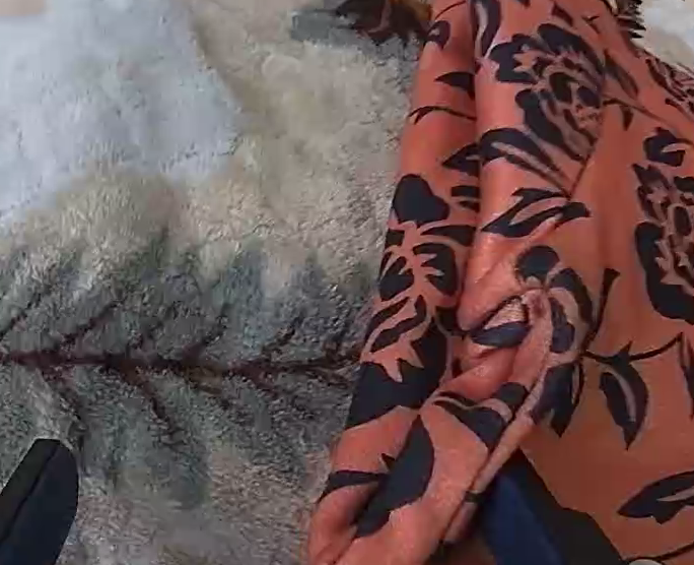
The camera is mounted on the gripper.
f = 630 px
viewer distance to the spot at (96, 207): 0.148 m.
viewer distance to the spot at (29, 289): 0.134 m.
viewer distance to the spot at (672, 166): 0.193 m.
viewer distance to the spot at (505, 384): 0.118 m.
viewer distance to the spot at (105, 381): 0.132 m.
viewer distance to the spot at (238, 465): 0.138 m.
